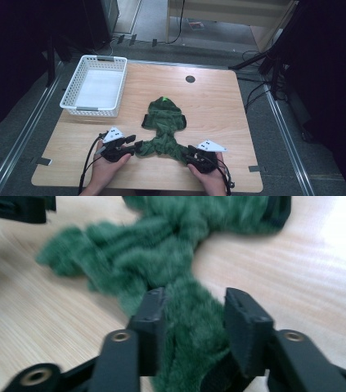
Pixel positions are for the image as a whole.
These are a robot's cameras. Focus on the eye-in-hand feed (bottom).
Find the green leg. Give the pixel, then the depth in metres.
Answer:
(191,335), 0.119 metres

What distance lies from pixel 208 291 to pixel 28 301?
0.178m

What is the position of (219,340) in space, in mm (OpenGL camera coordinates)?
(26, -27, -113)

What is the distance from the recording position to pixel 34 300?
0.199 metres

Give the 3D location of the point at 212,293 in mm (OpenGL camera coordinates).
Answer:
(31, 1, -156)

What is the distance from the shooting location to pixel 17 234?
0.943 feet

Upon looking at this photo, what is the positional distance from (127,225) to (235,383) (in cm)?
16.0

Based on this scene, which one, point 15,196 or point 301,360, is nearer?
point 301,360

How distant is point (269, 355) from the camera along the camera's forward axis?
0.231ft

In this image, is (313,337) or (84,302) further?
(84,302)

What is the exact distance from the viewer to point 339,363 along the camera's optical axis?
11.0cm

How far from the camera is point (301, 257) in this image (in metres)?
0.154

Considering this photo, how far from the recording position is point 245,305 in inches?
3.29

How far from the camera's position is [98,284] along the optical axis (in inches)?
6.79

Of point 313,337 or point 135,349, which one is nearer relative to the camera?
point 135,349

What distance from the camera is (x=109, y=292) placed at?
0.172 m

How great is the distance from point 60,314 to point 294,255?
20.7 centimetres

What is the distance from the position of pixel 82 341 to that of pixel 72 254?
8.3 centimetres
